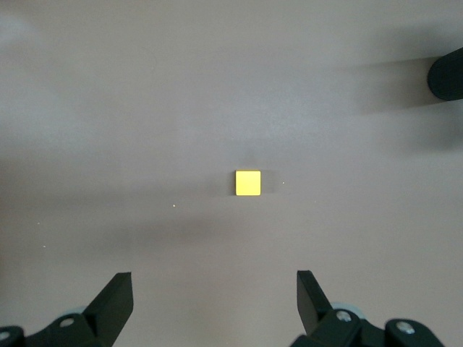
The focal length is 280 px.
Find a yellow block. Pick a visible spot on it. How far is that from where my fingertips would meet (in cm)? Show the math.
Where the fingertips would meet: at (214, 276), depth ~ 16.4 cm
Yellow block: at (248, 178), depth ~ 58.1 cm
Ahead = object depth - fingertip depth = 58.1 - 16.4 = 41.7 cm
Right of the fingertips ~ 4.2 cm
Down from the fingertips ~ -5.1 cm
Straight-line distance = sqrt(ahead**2 + right**2 + down**2) = sqrt(41.7**2 + 4.2**2 + (-5.1)**2) = 42.2 cm
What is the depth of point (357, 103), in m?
0.592
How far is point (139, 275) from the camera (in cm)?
64.3
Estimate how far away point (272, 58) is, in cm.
58.5
